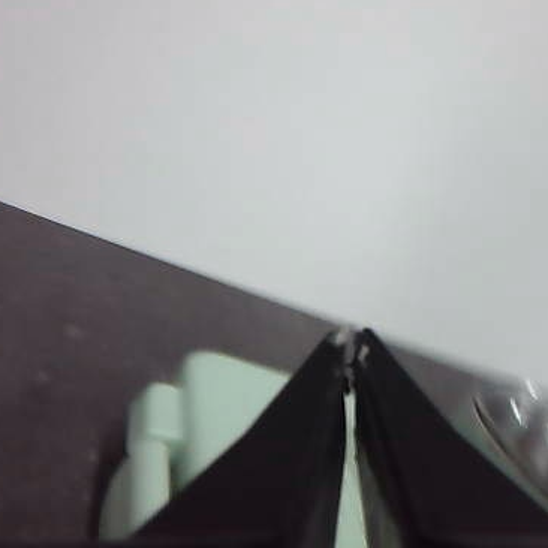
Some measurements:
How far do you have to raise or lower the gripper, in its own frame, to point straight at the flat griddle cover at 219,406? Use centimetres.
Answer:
19.3 centimetres down
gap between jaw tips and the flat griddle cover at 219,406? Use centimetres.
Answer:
approximately 31.2 centimetres
